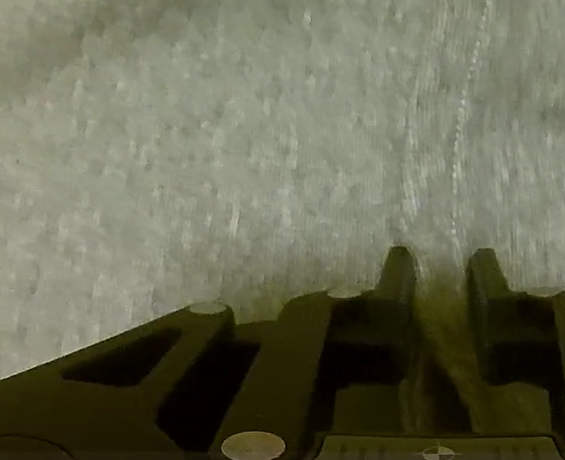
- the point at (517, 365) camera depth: 10 centimetres.
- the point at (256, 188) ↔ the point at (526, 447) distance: 13 centimetres.
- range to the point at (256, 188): 19 centimetres.
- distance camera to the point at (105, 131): 20 centimetres.
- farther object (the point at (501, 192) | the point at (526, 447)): The point at (501, 192).
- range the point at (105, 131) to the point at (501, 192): 13 centimetres.
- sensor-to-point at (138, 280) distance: 18 centimetres.
